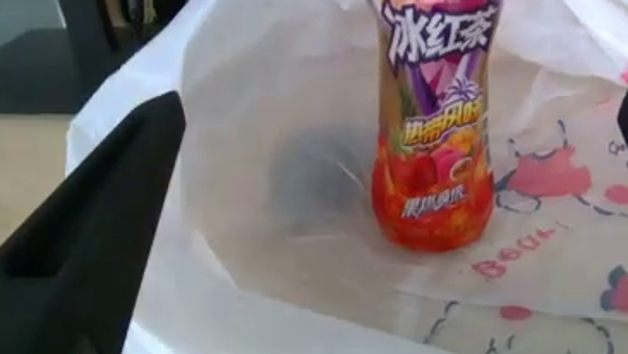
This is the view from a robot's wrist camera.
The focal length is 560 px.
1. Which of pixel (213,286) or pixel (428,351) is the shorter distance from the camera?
pixel (213,286)
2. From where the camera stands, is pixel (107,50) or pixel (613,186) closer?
pixel (613,186)
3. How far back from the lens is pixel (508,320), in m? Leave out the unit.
0.26
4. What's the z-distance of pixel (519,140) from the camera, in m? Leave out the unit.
0.34
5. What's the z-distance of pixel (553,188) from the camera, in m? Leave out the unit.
0.33
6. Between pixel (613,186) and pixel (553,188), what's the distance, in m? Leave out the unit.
0.03
